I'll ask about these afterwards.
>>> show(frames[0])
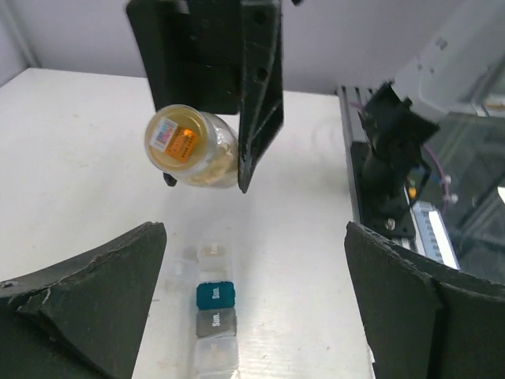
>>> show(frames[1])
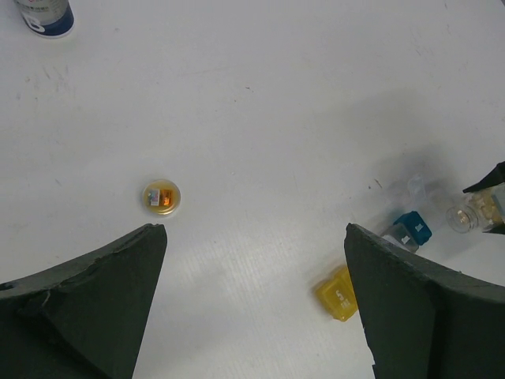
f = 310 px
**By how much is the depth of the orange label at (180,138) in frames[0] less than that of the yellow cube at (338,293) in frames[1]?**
166 millimeters

